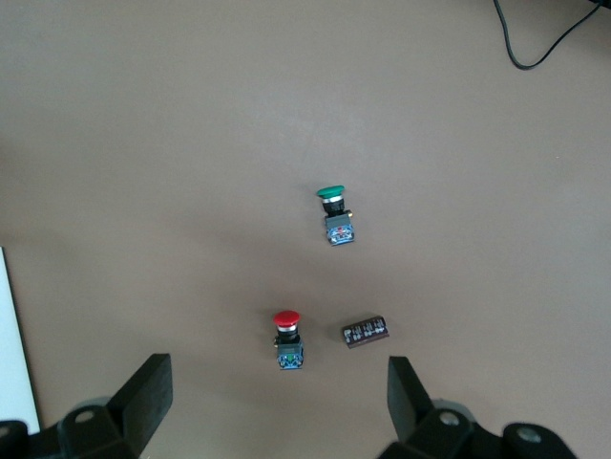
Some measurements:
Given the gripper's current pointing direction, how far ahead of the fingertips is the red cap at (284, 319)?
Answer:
Approximately 349 millimeters.
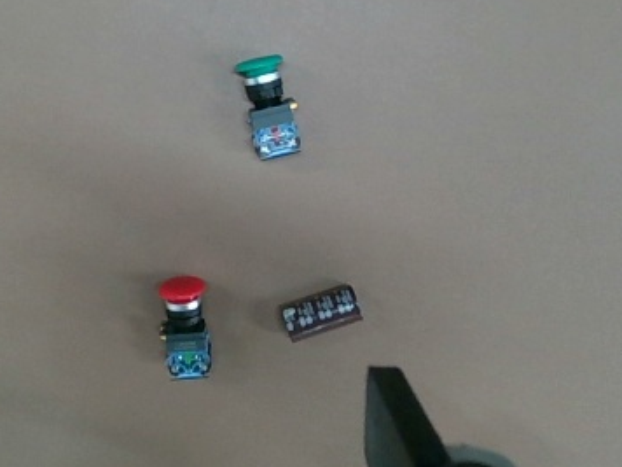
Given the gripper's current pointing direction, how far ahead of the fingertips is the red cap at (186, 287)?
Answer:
Approximately 374 millimeters.
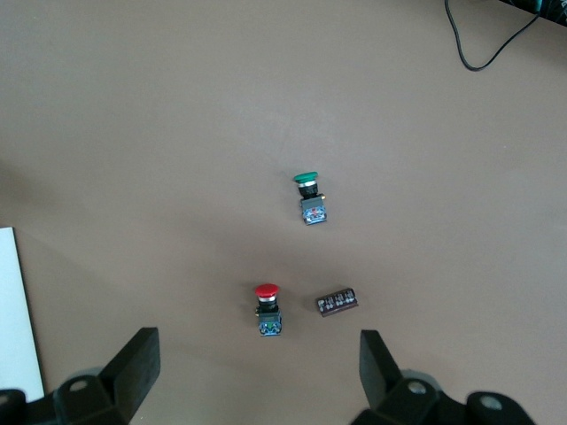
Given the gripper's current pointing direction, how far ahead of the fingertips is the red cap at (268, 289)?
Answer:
Approximately 374 millimeters.
